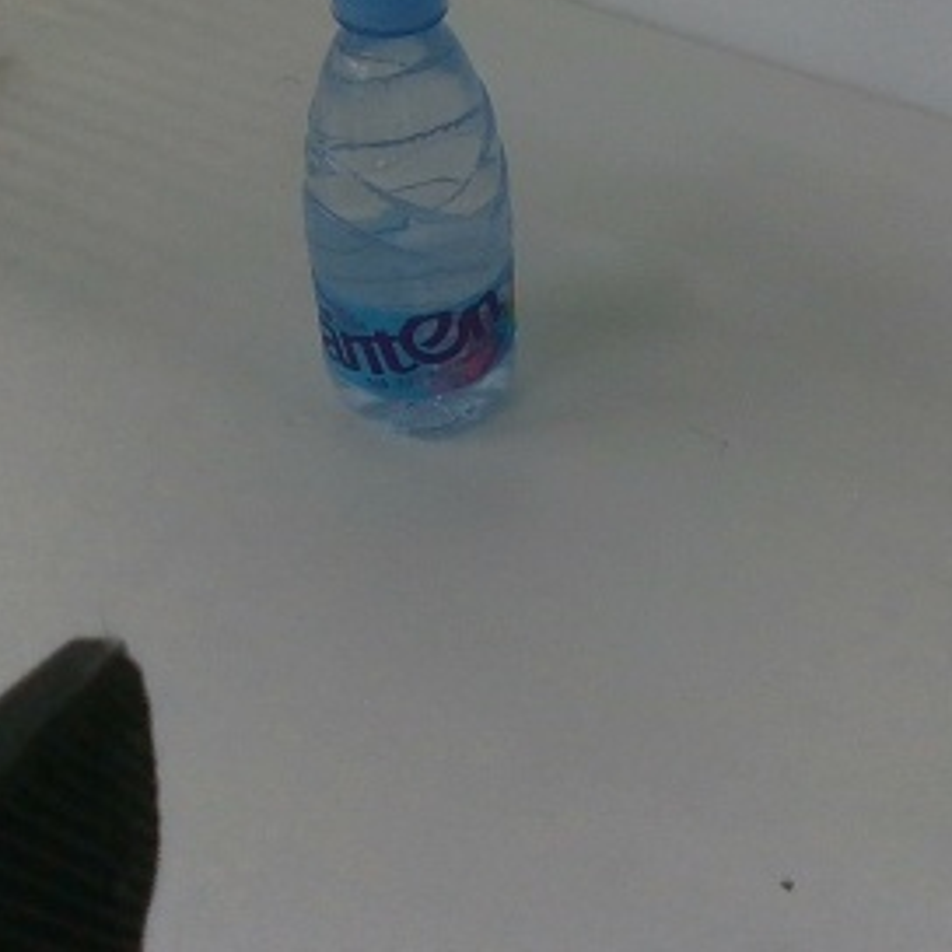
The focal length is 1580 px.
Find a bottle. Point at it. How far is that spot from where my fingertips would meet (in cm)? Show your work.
Where the fingertips would meet: at (621, 740), depth ≈ 11.9 cm
Bottle: at (411, 253), depth ≈ 47.0 cm
Ahead = object depth - fingertip depth = 47.0 - 11.9 = 35.1 cm
Right of the fingertips ≈ -4.3 cm
Down from the fingertips ≈ -5.1 cm
Straight-line distance = sqrt(ahead^2 + right^2 + down^2) = sqrt(35.1^2 + (-4.3)^2 + (-5.1)^2) = 35.7 cm
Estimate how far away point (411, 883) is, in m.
0.412
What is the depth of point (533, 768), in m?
0.437
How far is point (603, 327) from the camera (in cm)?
57.5
